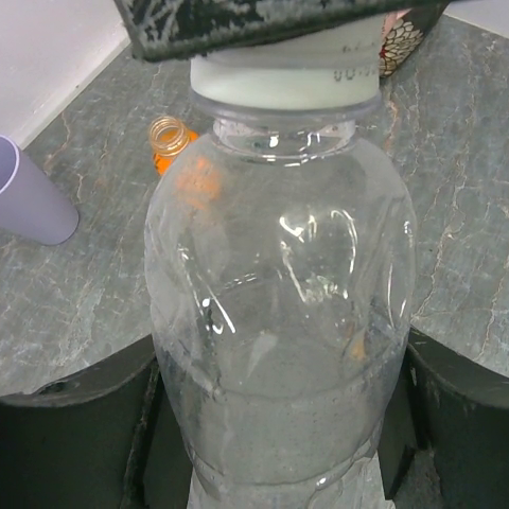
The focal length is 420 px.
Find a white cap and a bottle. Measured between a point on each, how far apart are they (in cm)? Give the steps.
White cap: at (323, 69), depth ~ 6.4 cm
Bottle: at (281, 220), depth ~ 6.9 cm
Difference in the image plane ~ 2.4 cm
Depth difference = 6.9 - 6.4 = 0.5 cm
Distance = sqrt(difference in the image plane**2 + depth difference**2) = sqrt(2.4**2 + 0.5**2) = 2.5 cm
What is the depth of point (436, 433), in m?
0.076
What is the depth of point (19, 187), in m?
0.414
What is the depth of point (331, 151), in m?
0.072
